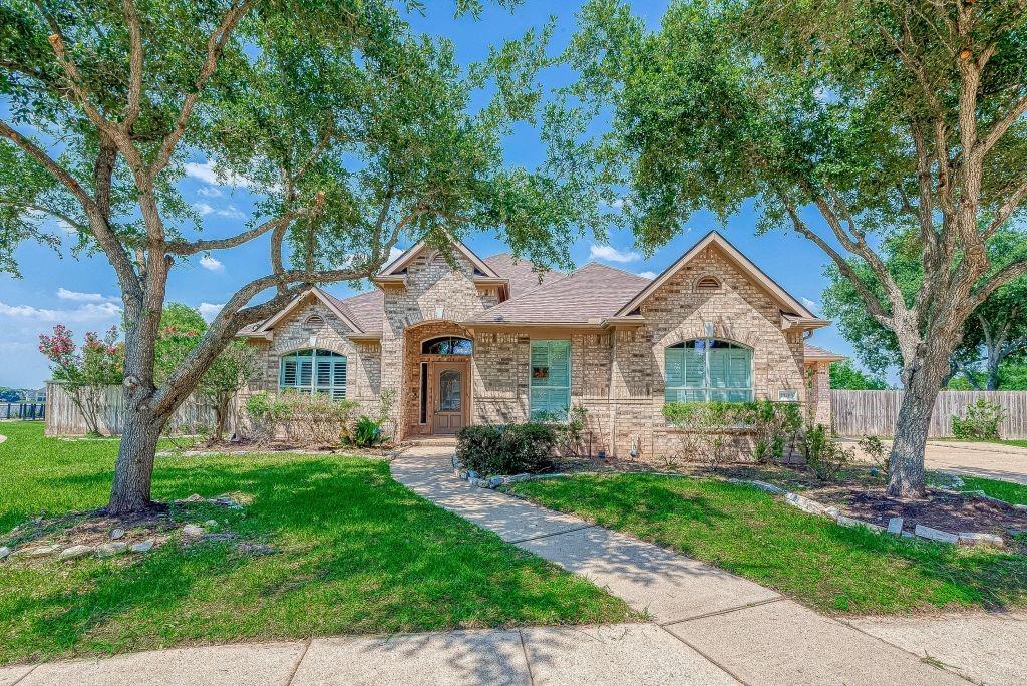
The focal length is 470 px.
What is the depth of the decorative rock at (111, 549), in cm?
495.7
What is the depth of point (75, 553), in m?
4.875
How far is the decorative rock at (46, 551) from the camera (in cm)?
491.0
